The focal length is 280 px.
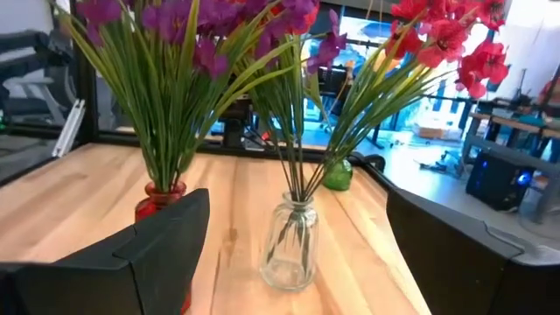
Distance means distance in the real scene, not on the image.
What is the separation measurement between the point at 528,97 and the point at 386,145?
173.6 cm

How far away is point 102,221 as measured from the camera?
41.2 cm

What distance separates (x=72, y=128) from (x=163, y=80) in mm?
589

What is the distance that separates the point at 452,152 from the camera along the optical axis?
156.30 inches

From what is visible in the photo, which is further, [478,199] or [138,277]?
[478,199]

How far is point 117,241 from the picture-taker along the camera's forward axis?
0.215 ft

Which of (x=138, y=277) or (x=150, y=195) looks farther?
(x=150, y=195)

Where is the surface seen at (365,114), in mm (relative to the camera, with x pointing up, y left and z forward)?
(39, -82, 269)

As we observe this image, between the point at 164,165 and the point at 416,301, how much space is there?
0.325m

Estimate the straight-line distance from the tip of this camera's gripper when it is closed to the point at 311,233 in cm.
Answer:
21.8

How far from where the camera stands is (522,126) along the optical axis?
282.0cm

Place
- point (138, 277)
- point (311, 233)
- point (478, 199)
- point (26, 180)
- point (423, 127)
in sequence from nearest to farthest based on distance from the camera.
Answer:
1. point (138, 277)
2. point (311, 233)
3. point (26, 180)
4. point (478, 199)
5. point (423, 127)

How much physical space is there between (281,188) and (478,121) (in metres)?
3.666

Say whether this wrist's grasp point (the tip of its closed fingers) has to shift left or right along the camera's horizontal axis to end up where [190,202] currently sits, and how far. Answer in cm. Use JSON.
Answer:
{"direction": "left", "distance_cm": 3.8}

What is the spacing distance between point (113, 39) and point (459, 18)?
250 mm

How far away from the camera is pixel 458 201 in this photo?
9.012 ft

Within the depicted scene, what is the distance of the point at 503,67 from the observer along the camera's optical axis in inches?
9.04

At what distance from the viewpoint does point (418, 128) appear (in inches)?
185.99

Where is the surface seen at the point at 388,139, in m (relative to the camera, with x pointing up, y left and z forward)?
(0.249, -1.781, 4.582)

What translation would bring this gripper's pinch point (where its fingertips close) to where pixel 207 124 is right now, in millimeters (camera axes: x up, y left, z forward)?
(44, 69, 128)

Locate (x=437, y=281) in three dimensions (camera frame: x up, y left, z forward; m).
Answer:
(-0.035, -0.045, 0.079)

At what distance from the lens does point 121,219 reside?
425 mm

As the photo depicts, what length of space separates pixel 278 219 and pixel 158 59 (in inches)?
7.94

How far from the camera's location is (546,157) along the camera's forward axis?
267.8cm

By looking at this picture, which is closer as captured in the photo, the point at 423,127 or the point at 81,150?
the point at 81,150

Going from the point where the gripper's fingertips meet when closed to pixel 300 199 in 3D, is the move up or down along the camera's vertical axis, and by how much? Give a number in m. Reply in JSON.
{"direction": "down", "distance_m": 0.030}

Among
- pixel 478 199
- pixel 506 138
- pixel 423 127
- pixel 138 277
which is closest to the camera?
pixel 138 277
